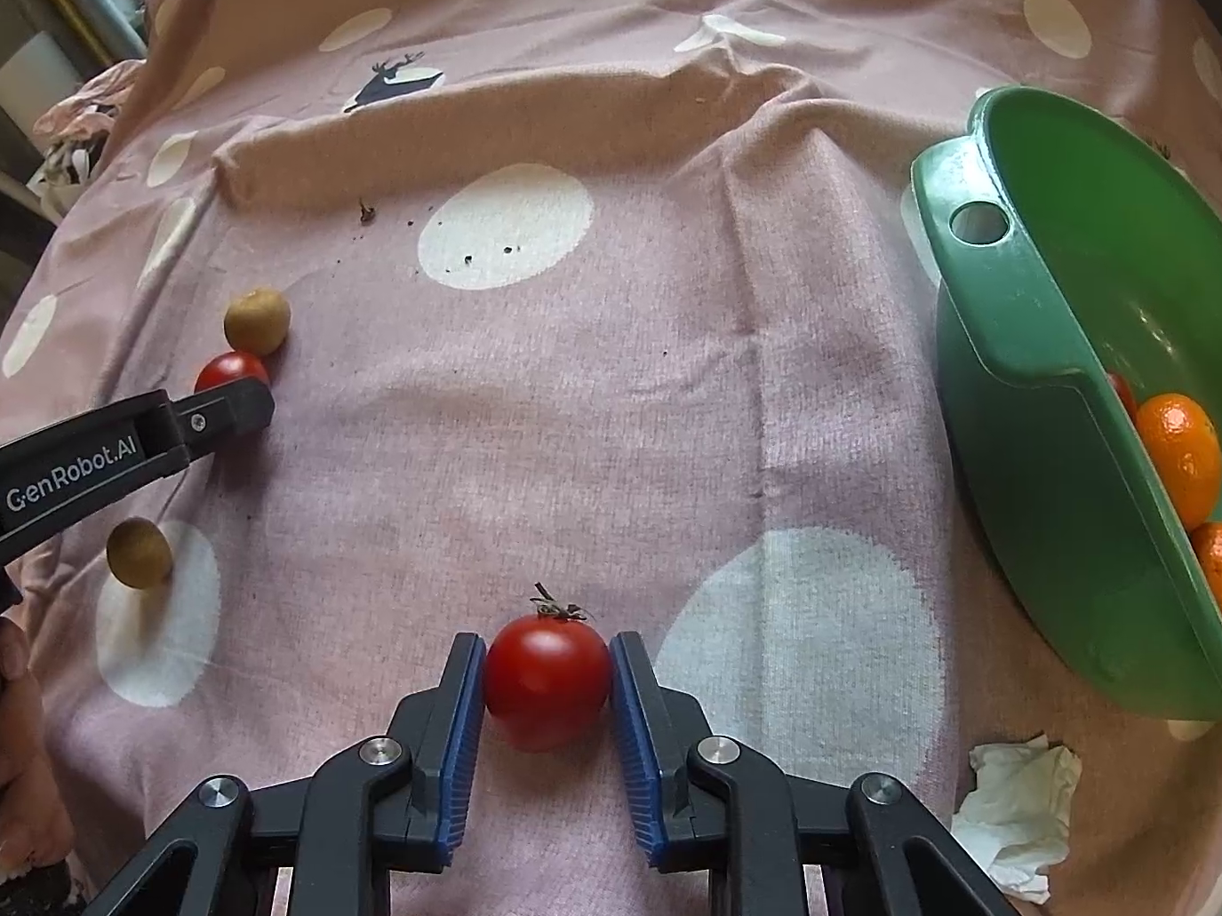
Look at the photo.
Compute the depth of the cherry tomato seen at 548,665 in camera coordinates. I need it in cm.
About 10.8 centimetres from the camera.
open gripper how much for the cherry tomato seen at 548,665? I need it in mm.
Approximately 28 millimetres.
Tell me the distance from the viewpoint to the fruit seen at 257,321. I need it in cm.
About 17.4 centimetres.
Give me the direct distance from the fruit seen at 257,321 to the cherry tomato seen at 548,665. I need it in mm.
Roughly 162 millimetres in a straight line.
